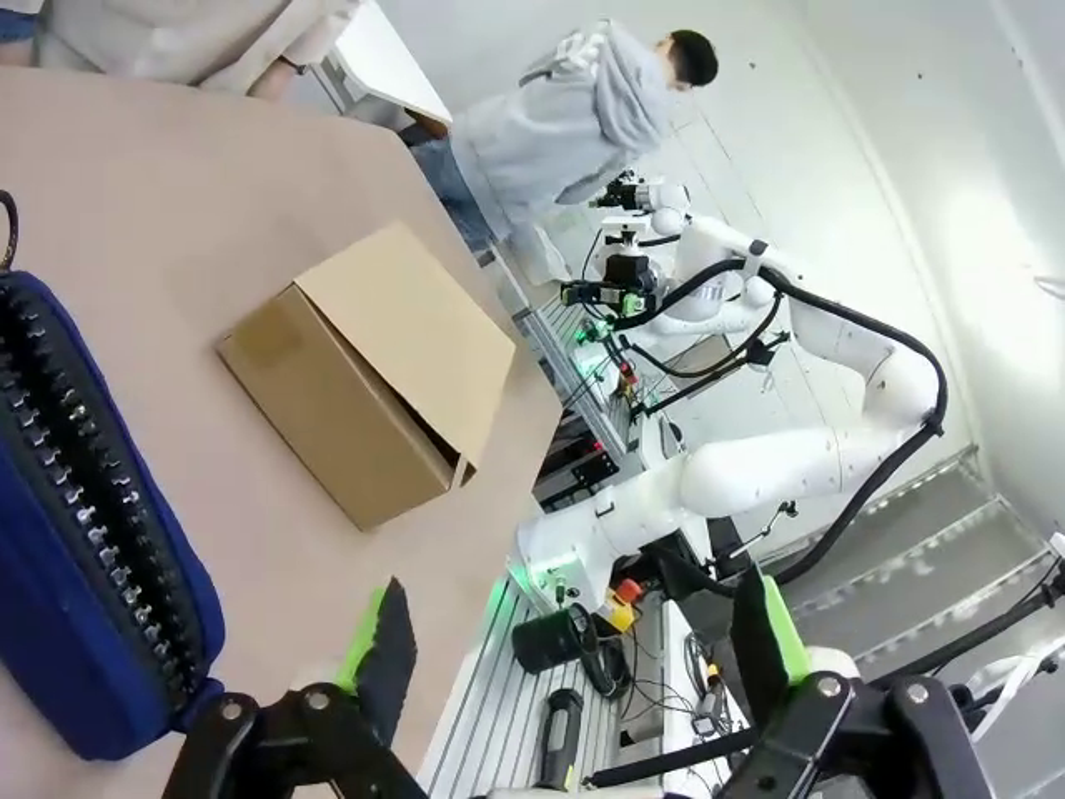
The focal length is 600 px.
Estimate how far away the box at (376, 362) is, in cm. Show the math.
Real size ~ 18.1 cm
Edge pixels: (305, 274), (466, 475)
Size in the image = sqrt((466 - 305)**2 + (475 - 274)**2) = 258 px
Depth = focal length * real size / size in the image = 600 * 18.1 / 258 = 42.1 cm
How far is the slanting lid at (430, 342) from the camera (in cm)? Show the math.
Real size ~ 18.1 cm
Edge pixels: (344, 250), (494, 410)
Size in the image = sqrt((494 - 344)**2 + (410 - 250)**2) = 219 px
Depth = focal length * real size / size in the image = 600 * 18.1 / 219 = 49.6 cm
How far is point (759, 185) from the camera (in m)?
3.093
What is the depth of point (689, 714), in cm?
100.3
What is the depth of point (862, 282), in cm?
318.4
